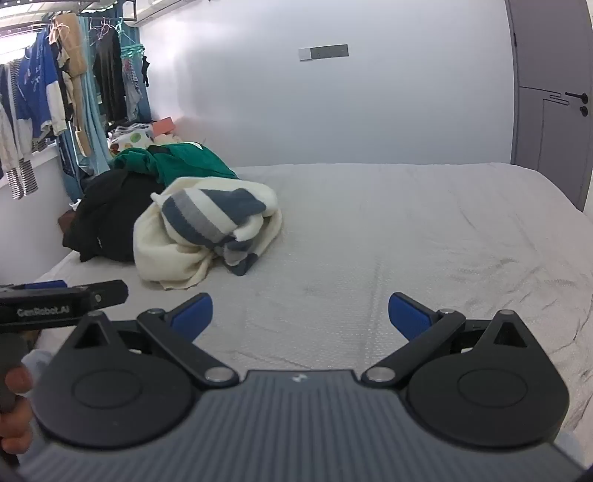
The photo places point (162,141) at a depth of 178 centimetres.
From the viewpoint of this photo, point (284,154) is 197 centimetres away.
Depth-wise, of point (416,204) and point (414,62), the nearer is point (416,204).
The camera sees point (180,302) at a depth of 45 centimetres.
